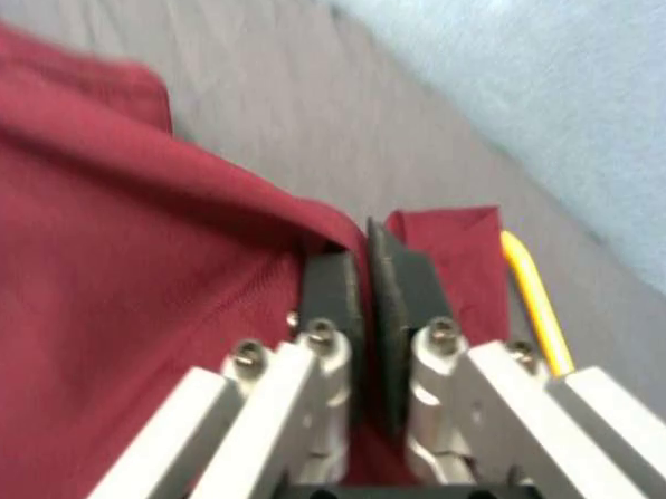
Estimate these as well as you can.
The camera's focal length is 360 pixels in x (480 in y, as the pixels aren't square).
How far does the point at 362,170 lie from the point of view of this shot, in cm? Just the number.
24.4
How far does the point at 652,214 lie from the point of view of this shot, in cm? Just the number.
28.0
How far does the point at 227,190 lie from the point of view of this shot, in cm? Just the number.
14.4
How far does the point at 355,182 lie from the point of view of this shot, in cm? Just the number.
23.7
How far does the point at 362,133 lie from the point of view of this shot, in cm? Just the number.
26.1
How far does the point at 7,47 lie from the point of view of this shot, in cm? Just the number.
16.9
